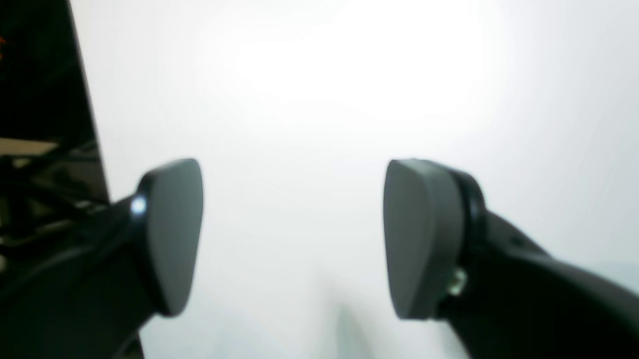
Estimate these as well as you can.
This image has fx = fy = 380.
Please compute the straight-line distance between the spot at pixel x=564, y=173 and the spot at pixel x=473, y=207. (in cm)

12.7 cm

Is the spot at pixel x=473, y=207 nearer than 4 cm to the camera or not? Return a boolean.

False

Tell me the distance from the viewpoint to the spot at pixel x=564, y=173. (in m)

It's roughly 0.177 m from the lens.

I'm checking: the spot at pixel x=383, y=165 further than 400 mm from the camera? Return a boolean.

False

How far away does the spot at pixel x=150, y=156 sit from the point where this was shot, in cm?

I'd say 30.7 cm.

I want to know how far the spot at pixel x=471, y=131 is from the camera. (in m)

It's about 0.196 m away.

